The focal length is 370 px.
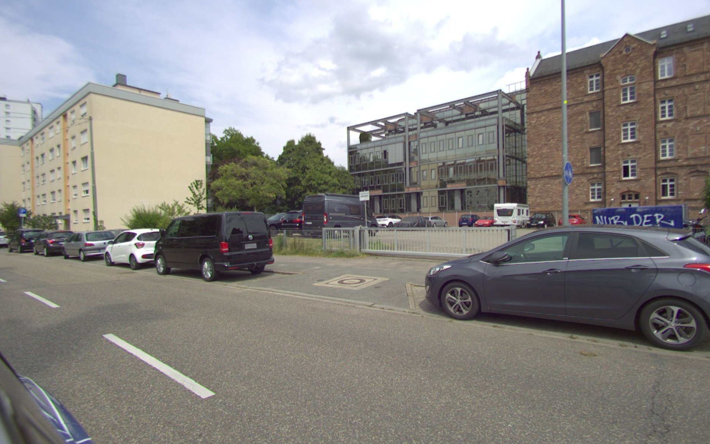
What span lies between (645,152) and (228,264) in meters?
43.1

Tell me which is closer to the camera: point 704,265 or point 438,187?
point 704,265

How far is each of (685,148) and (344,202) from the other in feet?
116

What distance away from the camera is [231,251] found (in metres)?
10.4

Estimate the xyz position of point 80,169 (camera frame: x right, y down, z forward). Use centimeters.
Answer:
(-3023, -563, 4054)

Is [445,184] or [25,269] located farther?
[445,184]

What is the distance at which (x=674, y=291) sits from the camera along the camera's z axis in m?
4.44

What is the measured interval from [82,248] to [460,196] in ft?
143

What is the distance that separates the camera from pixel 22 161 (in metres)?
60.1

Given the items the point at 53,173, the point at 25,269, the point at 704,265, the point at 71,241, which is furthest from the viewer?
the point at 53,173

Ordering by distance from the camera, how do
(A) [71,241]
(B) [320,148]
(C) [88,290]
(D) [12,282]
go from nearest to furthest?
1. (C) [88,290]
2. (D) [12,282]
3. (A) [71,241]
4. (B) [320,148]

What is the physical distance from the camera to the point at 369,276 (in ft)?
30.8

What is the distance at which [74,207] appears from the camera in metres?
42.3

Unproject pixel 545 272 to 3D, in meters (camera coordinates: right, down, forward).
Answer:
(2.66, 0.68, 5.27)

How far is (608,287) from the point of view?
4857 mm

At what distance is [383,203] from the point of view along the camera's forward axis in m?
59.0

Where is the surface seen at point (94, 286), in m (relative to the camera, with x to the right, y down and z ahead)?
(-6.30, 1.53, 8.94)

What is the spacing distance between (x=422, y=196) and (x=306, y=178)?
1736 centimetres

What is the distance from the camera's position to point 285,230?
17.2m

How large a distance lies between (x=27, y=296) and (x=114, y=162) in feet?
125

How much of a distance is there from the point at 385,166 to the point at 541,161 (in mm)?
22342

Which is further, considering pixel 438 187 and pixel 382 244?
pixel 438 187

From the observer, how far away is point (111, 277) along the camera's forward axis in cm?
1091
